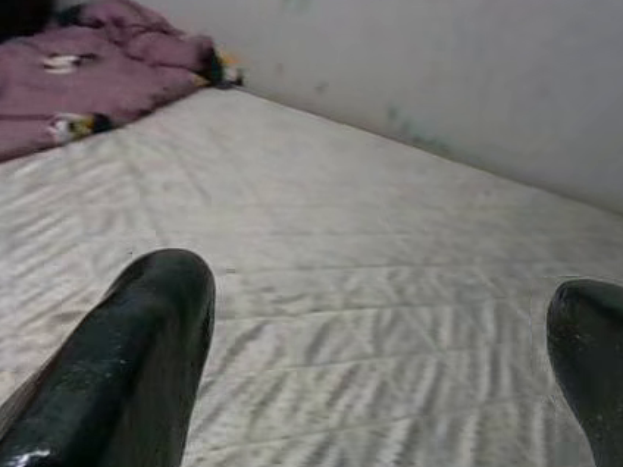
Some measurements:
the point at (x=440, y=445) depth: 61.8 centimetres
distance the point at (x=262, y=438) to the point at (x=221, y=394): 7.1 centimetres
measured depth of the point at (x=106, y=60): 141.4 centimetres
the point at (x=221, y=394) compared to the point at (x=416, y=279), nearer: the point at (x=221, y=394)
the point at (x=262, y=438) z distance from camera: 58.6 centimetres
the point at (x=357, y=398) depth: 65.8 centimetres
